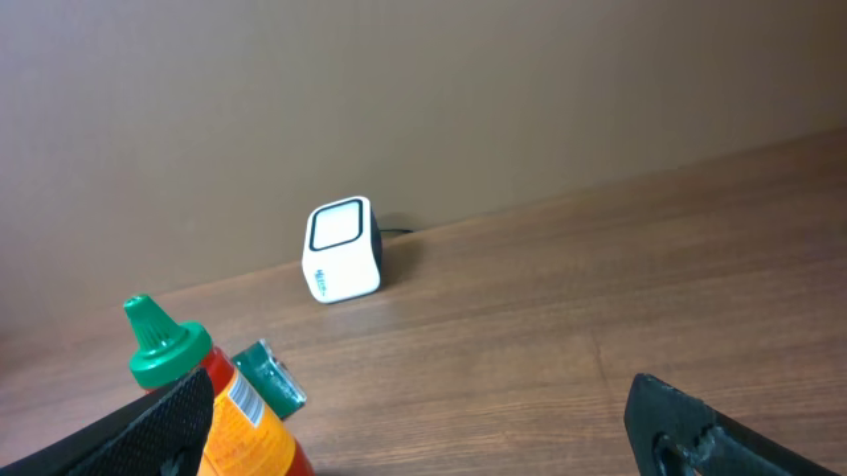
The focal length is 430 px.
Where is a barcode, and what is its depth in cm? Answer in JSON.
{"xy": [245, 397], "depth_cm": 25.1}
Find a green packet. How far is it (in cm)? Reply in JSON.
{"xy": [262, 369], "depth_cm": 43.5}
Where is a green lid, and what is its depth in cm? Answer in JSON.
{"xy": [175, 344], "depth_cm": 21.9}
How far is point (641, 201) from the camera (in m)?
0.52
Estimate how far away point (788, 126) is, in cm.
53.4
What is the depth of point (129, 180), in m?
0.64
